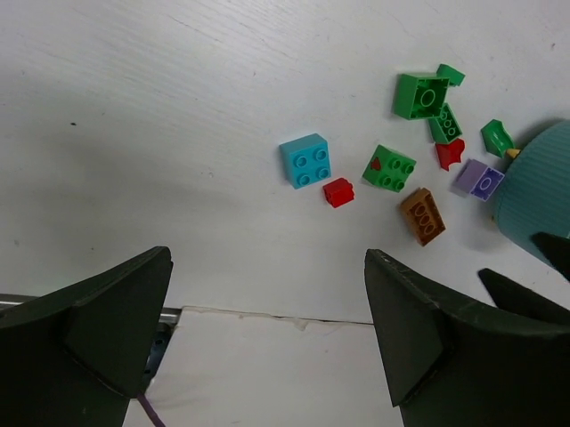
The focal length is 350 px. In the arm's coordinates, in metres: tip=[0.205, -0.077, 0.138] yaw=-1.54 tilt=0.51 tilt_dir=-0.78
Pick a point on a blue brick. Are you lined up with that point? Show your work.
Blue brick: pixel (304, 155)
Spot straight below the gripper: (204, 154)
Error right in the picture ~ 0.069 m
Error up in the picture ~ -0.003 m
Picture right, in the arm's axes = (cos(yaw), sin(yaw)) = (cos(-1.54), sin(-1.54)) = (0.031, -1.000)
Picture up, in the arm's axes = (-sin(yaw), cos(yaw)) = (1.000, 0.031)
Move = error right * picture right + error up * picture up = 0.069 * (0.031, -1.000) + (-0.003) * (1.000, 0.031) = (-0.001, -0.069) m
New position = tip + move = (0.205, -0.077) + (-0.001, -0.069) = (0.204, -0.146) m
Distance to move = sqrt((-0.001)**2 + (-0.069)**2) = 0.069 m
Lined up (within 0.02 m)? 0.069 >= 0.02, so no
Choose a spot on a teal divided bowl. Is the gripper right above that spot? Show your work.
Teal divided bowl: pixel (533, 193)
Spot straight below the gripper: (204, 154)
Error right in the picture ~ 0.293 m
Error up in the picture ~ -0.060 m
Picture right, in the arm's axes = (cos(yaw), sin(yaw)) = (cos(-1.54), sin(-1.54)) = (0.031, -1.000)
Picture up, in the arm's axes = (-sin(yaw), cos(yaw)) = (1.000, 0.031)
Move = error right * picture right + error up * picture up = 0.293 * (0.031, -1.000) + (-0.060) * (1.000, 0.031) = (-0.051, -0.295) m
New position = tip + move = (0.205, -0.077) + (-0.051, -0.295) = (0.154, -0.372) m
Distance to move = sqrt((-0.051)**2 + (-0.295)**2) = 0.299 m
Lined up (within 0.02 m)? 0.299 >= 0.02, so no
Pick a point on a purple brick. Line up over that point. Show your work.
Purple brick: pixel (479, 180)
Spot straight below the gripper: (204, 154)
Error right in the picture ~ 0.255 m
Error up in the picture ~ -0.053 m
Picture right, in the arm's axes = (cos(yaw), sin(yaw)) = (cos(-1.54), sin(-1.54)) = (0.031, -1.000)
Picture up, in the arm's axes = (-sin(yaw), cos(yaw)) = (1.000, 0.031)
Move = error right * picture right + error up * picture up = 0.255 * (0.031, -1.000) + (-0.053) * (1.000, 0.031) = (-0.045, -0.257) m
New position = tip + move = (0.205, -0.077) + (-0.045, -0.257) = (0.160, -0.334) m
Distance to move = sqrt((-0.045)**2 + (-0.257)**2) = 0.261 m
Lined up already (within 0.02 m)? 0.261 >= 0.02, so no
